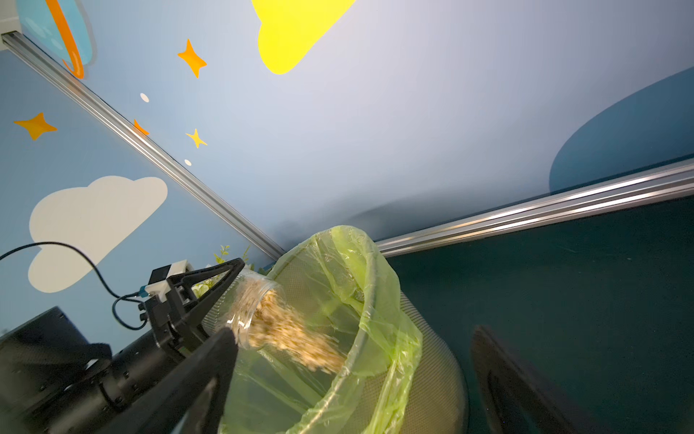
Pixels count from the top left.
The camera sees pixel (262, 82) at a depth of 455mm.
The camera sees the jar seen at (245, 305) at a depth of 272mm.
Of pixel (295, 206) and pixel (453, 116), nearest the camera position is pixel (453, 116).
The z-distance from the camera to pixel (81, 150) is 586mm.
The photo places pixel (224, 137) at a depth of 578mm.
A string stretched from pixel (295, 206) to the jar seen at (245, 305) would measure 414mm.
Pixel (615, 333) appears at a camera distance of 320mm.
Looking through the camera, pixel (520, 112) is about 349mm away.
